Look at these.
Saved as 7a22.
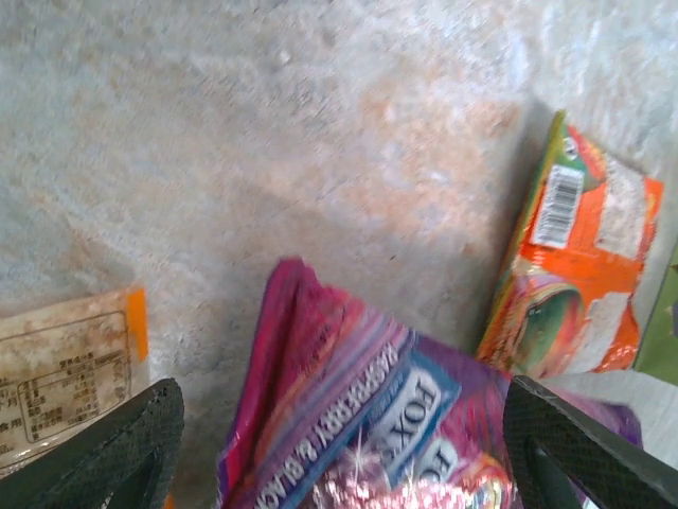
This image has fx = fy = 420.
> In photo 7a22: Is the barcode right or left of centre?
right
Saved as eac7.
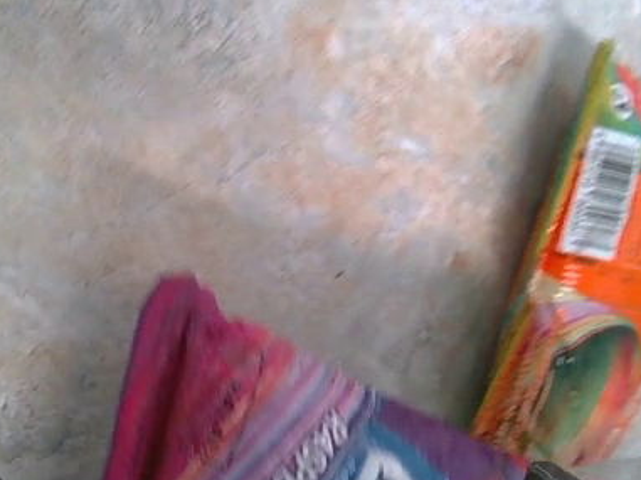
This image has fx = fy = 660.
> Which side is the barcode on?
right
